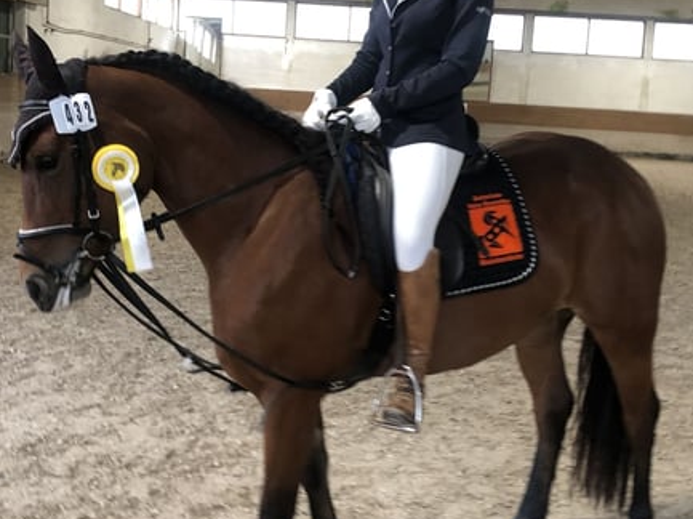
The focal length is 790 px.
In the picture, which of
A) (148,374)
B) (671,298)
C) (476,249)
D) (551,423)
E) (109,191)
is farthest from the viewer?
(671,298)

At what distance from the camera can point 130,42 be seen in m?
19.5

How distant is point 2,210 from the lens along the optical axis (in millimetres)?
8853

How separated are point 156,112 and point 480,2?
0.96 m

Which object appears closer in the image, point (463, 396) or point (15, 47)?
point (15, 47)

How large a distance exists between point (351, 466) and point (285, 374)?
1427mm

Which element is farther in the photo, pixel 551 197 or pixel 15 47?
pixel 551 197

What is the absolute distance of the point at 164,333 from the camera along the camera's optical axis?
2.22 metres

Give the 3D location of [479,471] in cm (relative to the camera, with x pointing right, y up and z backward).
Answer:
(57, -90, -347)

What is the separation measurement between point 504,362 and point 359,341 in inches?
118

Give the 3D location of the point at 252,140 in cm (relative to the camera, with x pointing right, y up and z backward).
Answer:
(-27, 34, -219)

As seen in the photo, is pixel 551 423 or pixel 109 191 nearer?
pixel 109 191

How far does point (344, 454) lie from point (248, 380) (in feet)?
4.87

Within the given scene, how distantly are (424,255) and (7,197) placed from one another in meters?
8.93

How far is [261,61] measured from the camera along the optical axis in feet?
81.0

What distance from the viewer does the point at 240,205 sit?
7.05 feet

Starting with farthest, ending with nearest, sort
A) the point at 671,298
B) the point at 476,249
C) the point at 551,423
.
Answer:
1. the point at 671,298
2. the point at 551,423
3. the point at 476,249

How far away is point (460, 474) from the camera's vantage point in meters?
3.43

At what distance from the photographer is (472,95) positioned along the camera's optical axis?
24707mm

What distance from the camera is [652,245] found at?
9.31 ft

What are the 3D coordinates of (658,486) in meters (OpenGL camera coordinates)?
(1.30, -0.94, -3.41)

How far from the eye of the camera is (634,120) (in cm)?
2496

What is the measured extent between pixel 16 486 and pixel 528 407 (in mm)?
2556
